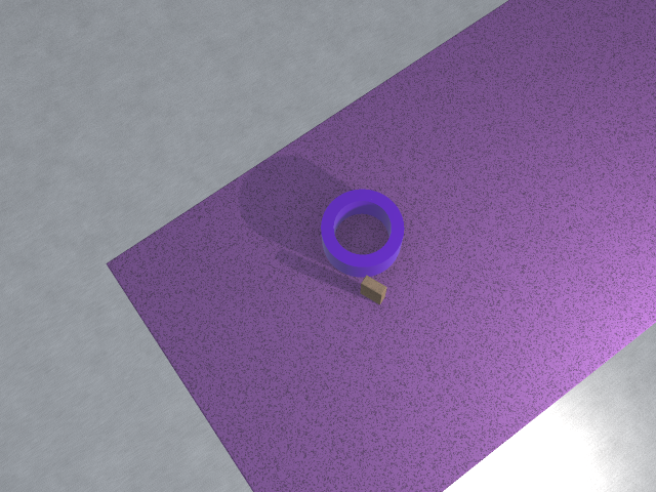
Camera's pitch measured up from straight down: 19°
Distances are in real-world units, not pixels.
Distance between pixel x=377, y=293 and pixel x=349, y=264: 5 cm
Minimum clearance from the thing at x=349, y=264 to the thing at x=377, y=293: 1 cm
